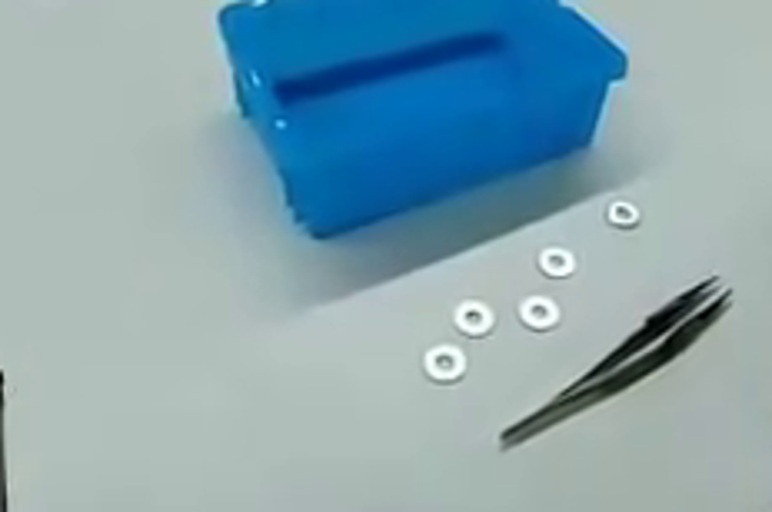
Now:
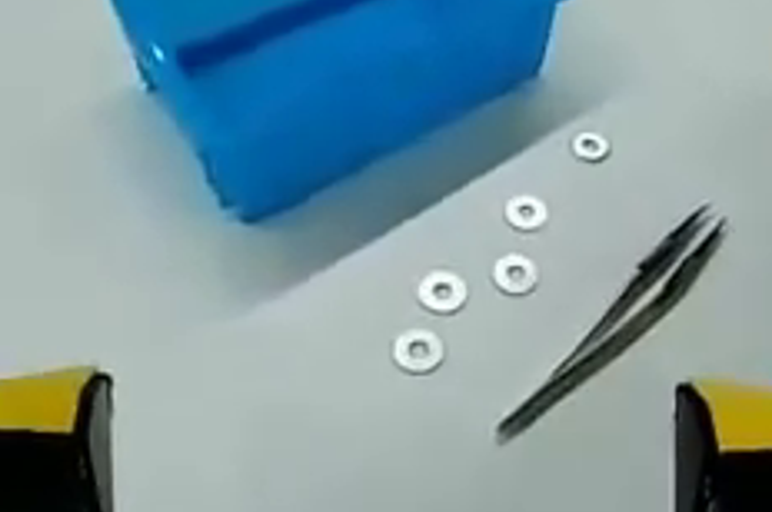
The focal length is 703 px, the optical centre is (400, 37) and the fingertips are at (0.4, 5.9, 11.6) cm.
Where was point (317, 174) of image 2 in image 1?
[382, 206]
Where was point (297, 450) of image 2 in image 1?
[329, 433]
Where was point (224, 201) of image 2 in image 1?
[299, 216]
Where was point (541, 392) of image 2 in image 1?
[544, 411]
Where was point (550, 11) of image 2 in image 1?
[603, 90]
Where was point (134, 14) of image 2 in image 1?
[239, 46]
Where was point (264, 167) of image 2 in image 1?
[337, 194]
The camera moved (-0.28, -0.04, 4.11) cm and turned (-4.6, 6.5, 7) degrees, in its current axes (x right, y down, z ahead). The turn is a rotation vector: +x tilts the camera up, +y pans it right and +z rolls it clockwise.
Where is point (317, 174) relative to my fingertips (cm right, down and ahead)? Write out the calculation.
Match in image 1: (382, 206)
Lens distortion: small
Without the rotation = (382, 206) rotated by (4.6, -6.5, -7) degrees = (320, 154)
Parallax in y = 154 - 174 = -20 px
Pixels from centre = 154 - 37 = 117 px
Depth = (focal length × move down - pixels from centre × move ahead) / parallax = (703 × (-0.04) - 117 × 4.11) / (-20) = (-28.12 - 480.87) / (-20) = -508.99 / (-20) = 25.4 cm
Right of the camera ≈ -3.0 cm
Down from the camera ≈ 5.1 cm
From the fingertips = (right, down, depth) - fingertips = (-3.0, 5.1, 25.4) - (0.4, 5.9, 11.6) = (-3.4, -0.8, 13.8) cm
Between the fingers? no
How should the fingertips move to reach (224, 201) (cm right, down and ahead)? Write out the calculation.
Match in image 1: (299, 216)
Lens distortion: small
Without the rotation = (299, 216) rotated by (4.6, -6.5, -7) degrees = (238, 176)
Parallax in y = 176 - 201 = -25 px
Pixels from centre = 176 - 37 = 139 px
Depth = (focal length × move down - pixels from centre × move ahead) / parallax = (703 × (-0.04) - 139 × 4.11) / (-25) = (-28.12 - 571.29) / (-25) = -599.41 / (-25) = 24.0 cm
Right of the camera ≈ -6.2 cm
Down from the camera ≈ 5.8 cm
From the fingertips = (right, down, depth) - fingertips = (-6.2, 5.8, 24.0) - (0.4, 5.9, 11.6) = (-6.6, -0.1, 12.4) cm
Between the fingers? no
